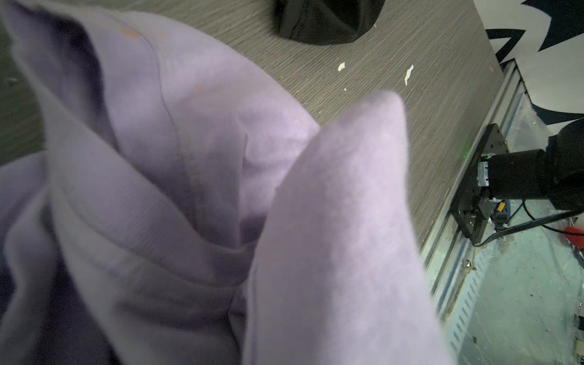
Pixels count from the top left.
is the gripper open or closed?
can't tell from this view
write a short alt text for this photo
pale purple fabric bunched up on a grey wood-grain table, with black equipment off to the right.
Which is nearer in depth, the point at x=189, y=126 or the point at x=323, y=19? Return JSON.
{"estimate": "point at x=189, y=126"}
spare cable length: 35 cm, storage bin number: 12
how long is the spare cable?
the spare cable is 35 cm long.
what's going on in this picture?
a close-up of light purple cloth lying in folds on a grey streaked surface, with a black device mounted on a metal rail at the right.
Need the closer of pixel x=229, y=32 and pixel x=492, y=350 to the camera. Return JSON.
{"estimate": "pixel x=229, y=32"}
